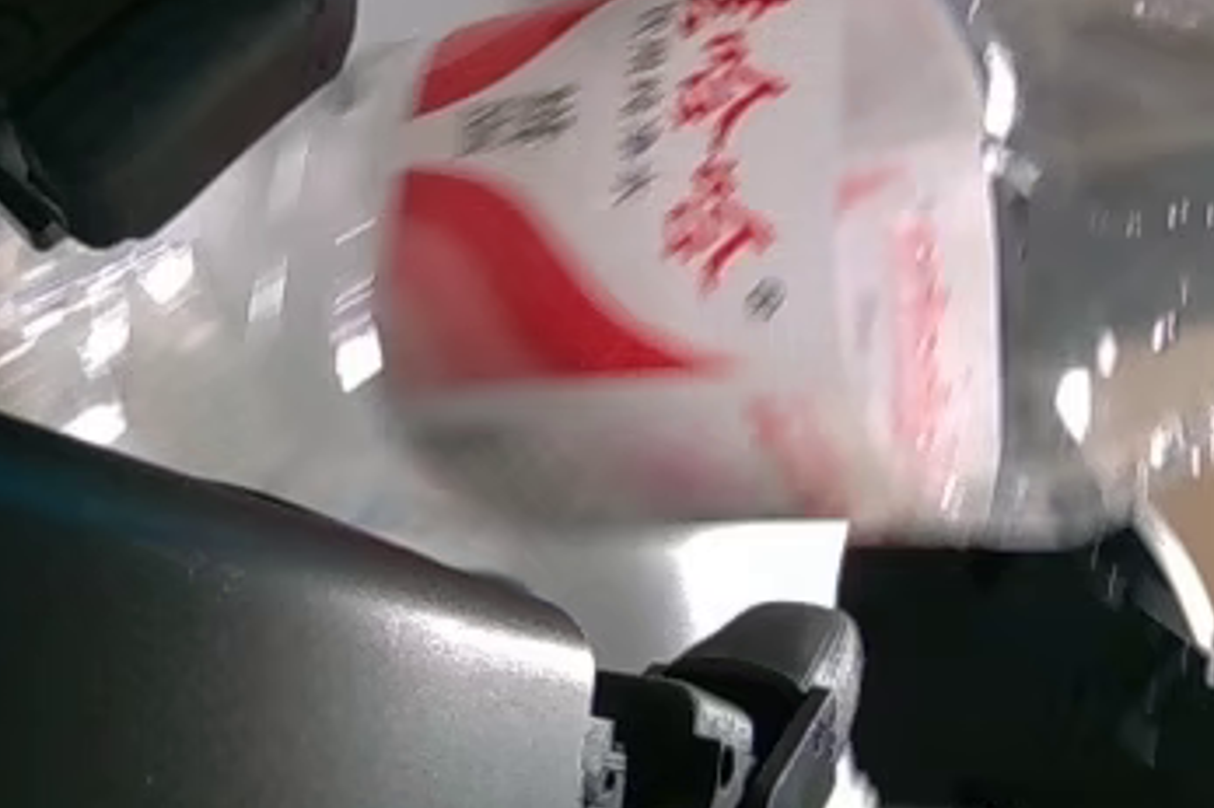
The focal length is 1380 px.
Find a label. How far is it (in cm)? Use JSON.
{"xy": [690, 281], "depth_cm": 16.3}
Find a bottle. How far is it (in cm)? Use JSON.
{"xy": [977, 215], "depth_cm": 15.1}
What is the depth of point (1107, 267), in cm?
15.1
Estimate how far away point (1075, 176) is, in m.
0.15
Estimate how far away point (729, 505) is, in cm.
17.9
